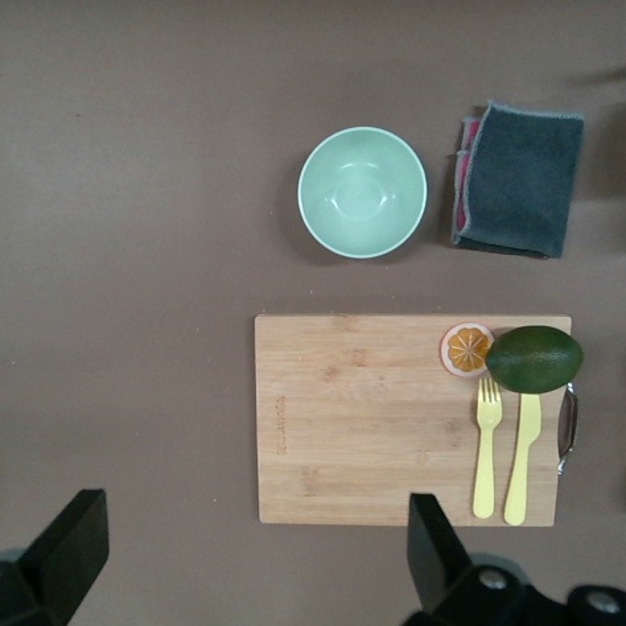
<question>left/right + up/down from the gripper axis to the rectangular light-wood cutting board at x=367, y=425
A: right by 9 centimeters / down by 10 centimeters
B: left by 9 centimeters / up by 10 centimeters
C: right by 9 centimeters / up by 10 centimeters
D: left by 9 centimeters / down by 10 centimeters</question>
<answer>A</answer>
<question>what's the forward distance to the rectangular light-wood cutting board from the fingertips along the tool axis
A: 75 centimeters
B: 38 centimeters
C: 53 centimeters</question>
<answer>B</answer>
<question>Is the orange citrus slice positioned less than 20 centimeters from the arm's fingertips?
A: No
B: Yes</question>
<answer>A</answer>
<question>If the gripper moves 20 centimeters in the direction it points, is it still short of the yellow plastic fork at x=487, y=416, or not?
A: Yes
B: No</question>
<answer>A</answer>
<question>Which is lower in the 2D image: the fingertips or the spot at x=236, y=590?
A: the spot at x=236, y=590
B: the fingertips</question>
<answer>A</answer>
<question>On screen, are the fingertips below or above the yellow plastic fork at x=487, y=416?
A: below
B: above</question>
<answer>A</answer>
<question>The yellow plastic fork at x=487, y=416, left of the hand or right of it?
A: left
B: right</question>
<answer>B</answer>
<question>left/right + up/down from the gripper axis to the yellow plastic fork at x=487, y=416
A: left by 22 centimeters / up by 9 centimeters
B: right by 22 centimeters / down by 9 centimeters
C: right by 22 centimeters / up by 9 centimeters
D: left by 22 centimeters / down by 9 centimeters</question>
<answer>B</answer>
